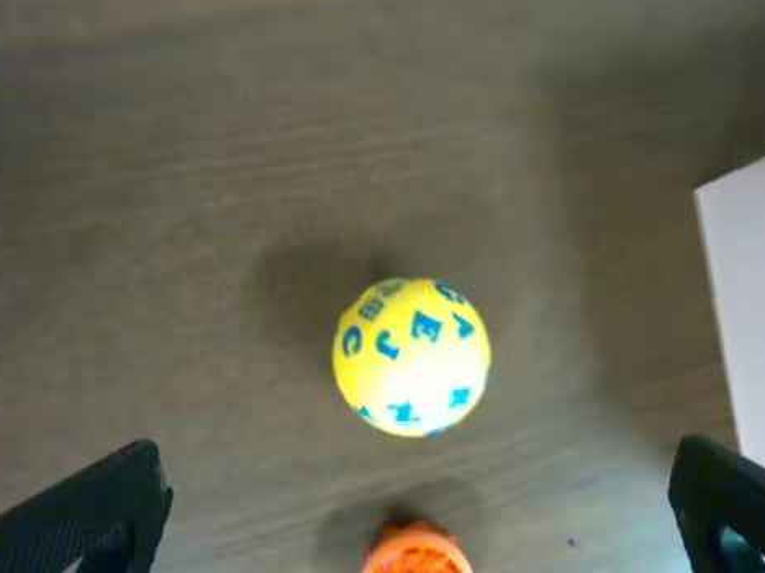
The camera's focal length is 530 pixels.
If you slide a sheet of paper up over the printed photo from its bottom edge, which of the orange toy located at 416,549 or the yellow ball located at 410,351 gets hidden first?
the orange toy

Discarding the one that sits lower in the picture, which of the orange toy located at 416,549 or the yellow ball located at 410,351 is kept?
the yellow ball

